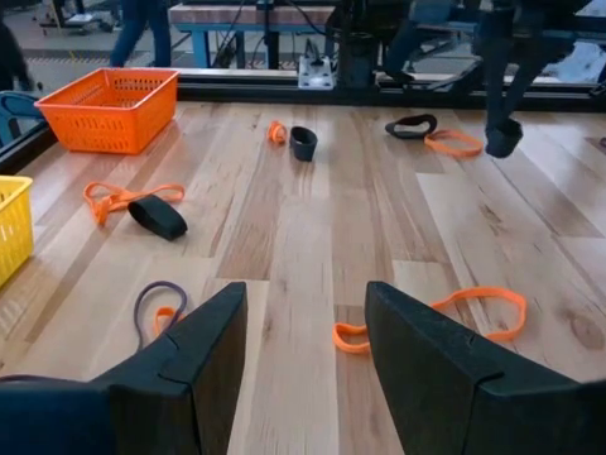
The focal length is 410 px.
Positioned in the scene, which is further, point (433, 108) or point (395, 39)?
point (433, 108)

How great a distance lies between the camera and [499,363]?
0.066 m

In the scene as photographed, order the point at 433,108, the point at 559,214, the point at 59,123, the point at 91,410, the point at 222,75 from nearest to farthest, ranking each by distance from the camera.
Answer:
the point at 91,410
the point at 559,214
the point at 59,123
the point at 433,108
the point at 222,75

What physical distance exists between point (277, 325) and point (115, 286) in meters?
0.117

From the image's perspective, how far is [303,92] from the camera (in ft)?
1.931

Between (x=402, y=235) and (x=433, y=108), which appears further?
(x=433, y=108)

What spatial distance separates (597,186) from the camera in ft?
1.364

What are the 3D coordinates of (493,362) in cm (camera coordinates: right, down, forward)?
(3.0, 2.1, 6.6)

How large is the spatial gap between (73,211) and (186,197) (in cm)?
9.8

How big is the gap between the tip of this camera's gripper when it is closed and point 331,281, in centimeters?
17.8

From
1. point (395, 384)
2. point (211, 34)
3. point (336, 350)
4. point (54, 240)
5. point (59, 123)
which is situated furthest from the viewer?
point (211, 34)

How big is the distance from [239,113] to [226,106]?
3.1 centimetres

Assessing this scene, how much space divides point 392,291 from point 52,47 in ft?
17.991

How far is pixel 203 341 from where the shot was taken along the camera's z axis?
0.227ft

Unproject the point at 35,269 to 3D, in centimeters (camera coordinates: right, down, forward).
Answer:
(-19.3, 3.1, 28.1)

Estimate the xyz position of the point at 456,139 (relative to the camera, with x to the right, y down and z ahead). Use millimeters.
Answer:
(181, -104, 500)

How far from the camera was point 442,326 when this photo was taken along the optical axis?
0.261ft

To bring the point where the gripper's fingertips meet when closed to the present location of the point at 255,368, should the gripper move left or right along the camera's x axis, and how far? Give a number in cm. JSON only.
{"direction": "left", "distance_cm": 2.9}

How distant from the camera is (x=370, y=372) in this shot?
22.7cm

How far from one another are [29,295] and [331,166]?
0.295 m

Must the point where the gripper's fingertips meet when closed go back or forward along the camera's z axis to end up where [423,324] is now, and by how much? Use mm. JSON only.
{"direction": "back", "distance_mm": 29}

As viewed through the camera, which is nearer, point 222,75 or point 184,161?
point 184,161

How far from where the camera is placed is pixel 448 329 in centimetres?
7.8

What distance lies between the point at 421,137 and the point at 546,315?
283 millimetres

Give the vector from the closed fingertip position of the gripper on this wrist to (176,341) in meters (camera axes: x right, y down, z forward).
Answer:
(-0.024, 0.000, -0.041)

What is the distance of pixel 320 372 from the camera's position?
22.5 cm

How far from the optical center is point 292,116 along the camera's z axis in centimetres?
55.1
